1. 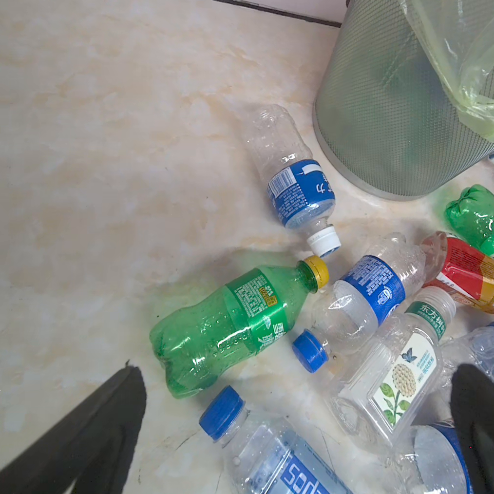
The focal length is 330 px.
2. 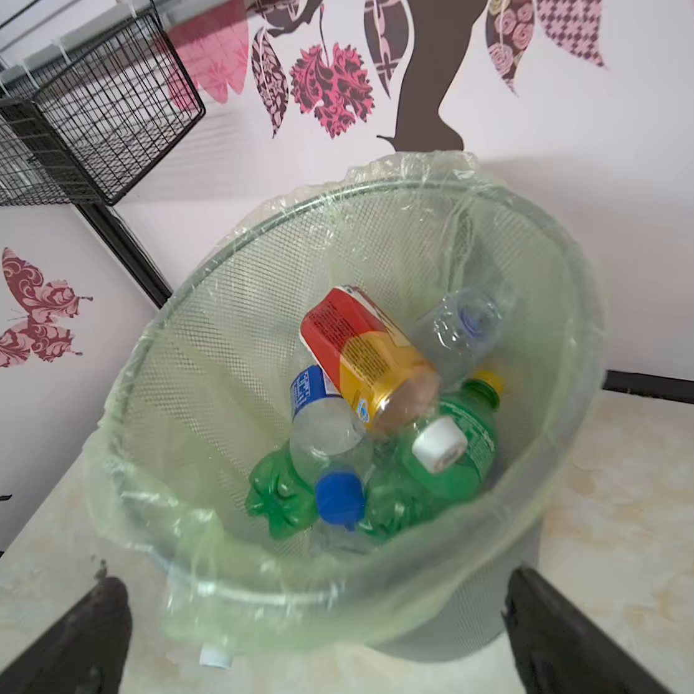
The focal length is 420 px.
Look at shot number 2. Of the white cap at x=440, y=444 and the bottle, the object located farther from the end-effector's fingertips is the bottle.
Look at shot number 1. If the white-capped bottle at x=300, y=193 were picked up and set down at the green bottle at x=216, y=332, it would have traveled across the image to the left.
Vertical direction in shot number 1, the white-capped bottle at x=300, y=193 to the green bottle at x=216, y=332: down.
